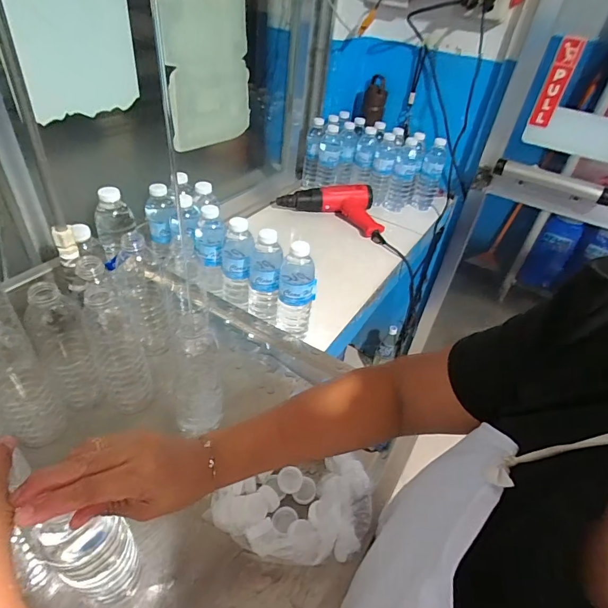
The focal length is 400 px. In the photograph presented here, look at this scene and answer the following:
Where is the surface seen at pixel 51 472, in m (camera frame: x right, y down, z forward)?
(-0.183, 0.123, 0.291)

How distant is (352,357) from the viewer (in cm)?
176.2

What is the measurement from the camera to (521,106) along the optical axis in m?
1.123

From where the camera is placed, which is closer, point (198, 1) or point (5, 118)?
point (5, 118)

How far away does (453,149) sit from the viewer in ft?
3.762

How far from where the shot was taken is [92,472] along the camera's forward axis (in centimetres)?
29.3

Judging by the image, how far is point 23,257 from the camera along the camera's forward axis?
680mm

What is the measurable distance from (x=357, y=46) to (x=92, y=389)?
1091 mm

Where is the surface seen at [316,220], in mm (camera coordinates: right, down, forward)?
(36, -233, 1123)

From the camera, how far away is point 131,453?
1.012 feet

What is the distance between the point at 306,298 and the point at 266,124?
2.721ft

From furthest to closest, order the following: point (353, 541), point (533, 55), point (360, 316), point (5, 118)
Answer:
point (533, 55) → point (360, 316) → point (5, 118) → point (353, 541)

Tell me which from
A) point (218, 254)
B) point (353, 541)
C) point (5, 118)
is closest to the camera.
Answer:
point (353, 541)

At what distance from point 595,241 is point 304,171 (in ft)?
5.067

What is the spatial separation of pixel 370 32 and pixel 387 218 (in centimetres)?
50.9

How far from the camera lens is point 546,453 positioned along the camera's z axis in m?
0.227

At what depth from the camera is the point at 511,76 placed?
3.512ft

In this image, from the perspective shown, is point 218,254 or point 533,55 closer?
point 218,254

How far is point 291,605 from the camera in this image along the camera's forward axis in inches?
16.66

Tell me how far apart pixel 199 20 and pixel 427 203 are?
776 mm

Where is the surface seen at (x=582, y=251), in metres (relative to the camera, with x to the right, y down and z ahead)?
(1.343, -0.255, 1.933)

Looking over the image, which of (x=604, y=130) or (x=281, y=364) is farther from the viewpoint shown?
(x=604, y=130)

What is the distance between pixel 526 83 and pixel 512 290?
1326 millimetres
